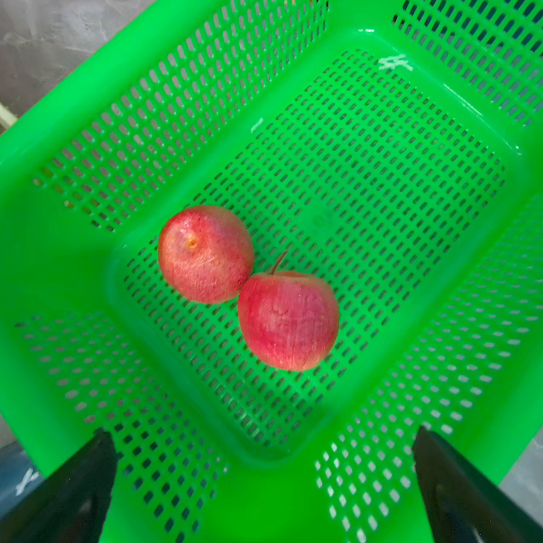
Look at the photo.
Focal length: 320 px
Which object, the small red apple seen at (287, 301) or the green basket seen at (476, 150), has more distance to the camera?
The green basket.
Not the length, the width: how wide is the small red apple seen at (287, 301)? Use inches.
2.4 inches.
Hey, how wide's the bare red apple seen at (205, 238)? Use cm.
5.8 centimeters.
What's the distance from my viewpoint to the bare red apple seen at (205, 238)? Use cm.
18.6 centimeters.
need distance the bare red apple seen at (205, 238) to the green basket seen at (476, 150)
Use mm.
228 millimeters.
